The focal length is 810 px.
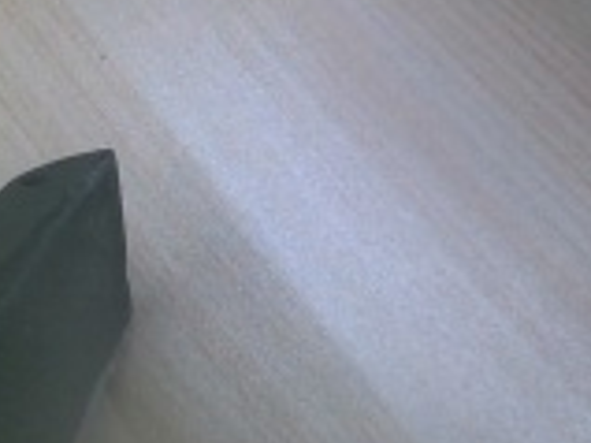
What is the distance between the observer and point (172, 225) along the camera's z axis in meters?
0.111

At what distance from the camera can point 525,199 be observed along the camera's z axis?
107mm

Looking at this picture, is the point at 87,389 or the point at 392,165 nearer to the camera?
the point at 87,389

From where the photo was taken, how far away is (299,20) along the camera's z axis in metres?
0.123

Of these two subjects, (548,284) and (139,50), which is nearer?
(548,284)

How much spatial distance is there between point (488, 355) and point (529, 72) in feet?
0.140

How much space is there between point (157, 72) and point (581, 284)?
0.221ft

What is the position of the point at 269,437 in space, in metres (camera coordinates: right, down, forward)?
(-0.003, 0.025, 0.099)

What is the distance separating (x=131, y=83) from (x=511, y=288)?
6.2cm

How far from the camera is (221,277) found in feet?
0.352

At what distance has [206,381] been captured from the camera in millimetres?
102

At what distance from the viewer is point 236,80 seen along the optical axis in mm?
119

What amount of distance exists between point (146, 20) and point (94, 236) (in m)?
0.053

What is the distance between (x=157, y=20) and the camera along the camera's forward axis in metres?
0.125

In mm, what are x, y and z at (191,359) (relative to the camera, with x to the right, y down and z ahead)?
(-13, 17, 104)

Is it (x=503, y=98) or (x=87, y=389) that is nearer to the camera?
(x=87, y=389)

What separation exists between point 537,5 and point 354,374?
6.3cm

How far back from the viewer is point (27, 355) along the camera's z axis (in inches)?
2.79

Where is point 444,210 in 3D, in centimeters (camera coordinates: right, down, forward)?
(2.0, -0.2, 10.8)

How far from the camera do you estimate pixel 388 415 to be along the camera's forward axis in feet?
0.322
